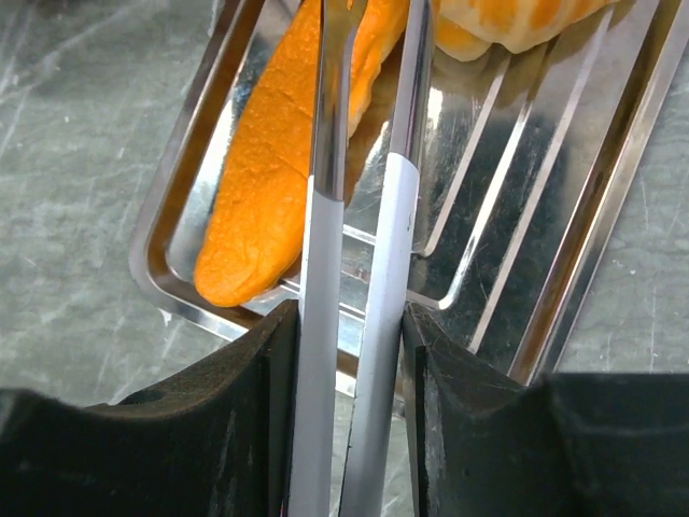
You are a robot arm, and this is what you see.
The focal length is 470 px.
### Report the depth value at the silver tray located at (508, 214).
262 mm

### What depth would a depth sensor at the camera report for the point at (647, 299)?
247 mm

### How far does the point at (664, 72) lie from the point of view of this shot?
239 mm

